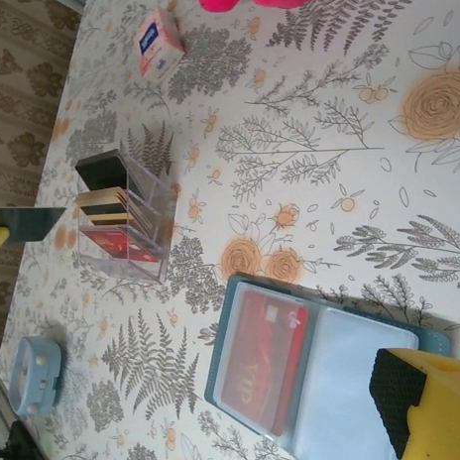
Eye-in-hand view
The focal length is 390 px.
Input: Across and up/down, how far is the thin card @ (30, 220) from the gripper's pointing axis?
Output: left: 118 mm; down: 58 mm
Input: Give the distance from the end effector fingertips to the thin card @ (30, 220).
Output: ~249 mm
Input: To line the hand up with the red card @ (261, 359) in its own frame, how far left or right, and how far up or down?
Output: right: 58 mm; down: 131 mm
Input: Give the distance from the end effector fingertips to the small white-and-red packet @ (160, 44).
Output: ~407 mm
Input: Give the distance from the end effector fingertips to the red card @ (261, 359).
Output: ~197 mm
